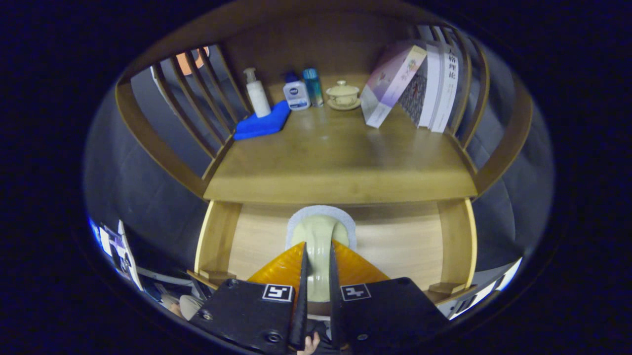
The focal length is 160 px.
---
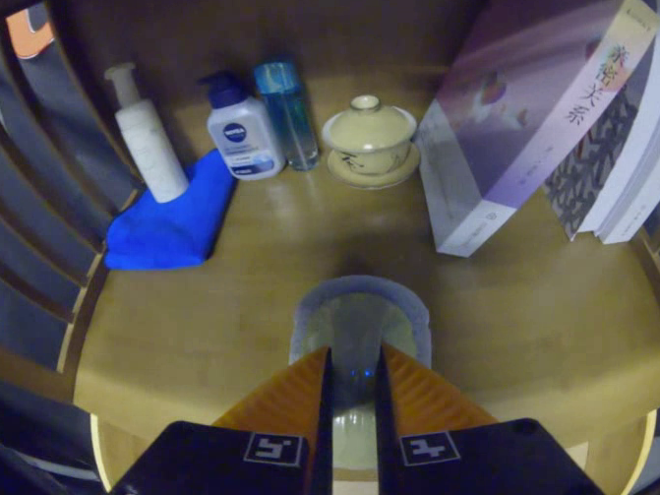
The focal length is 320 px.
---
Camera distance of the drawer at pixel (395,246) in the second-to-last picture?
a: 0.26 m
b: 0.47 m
a: 0.26 m
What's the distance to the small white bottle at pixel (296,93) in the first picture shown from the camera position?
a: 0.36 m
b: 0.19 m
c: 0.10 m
a: 0.36 m
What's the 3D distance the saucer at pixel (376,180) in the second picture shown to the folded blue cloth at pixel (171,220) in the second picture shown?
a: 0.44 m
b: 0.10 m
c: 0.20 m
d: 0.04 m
c: 0.20 m
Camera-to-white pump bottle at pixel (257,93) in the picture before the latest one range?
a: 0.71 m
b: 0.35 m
b: 0.35 m
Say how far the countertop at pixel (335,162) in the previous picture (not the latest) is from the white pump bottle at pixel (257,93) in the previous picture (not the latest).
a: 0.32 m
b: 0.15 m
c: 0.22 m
a: 0.32 m
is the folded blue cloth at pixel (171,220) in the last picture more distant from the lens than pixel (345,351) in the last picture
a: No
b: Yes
b: Yes
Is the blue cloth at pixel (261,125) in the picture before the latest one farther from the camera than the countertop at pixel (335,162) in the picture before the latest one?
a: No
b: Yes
b: Yes
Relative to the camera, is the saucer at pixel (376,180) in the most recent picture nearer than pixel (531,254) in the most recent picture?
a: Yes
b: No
b: No
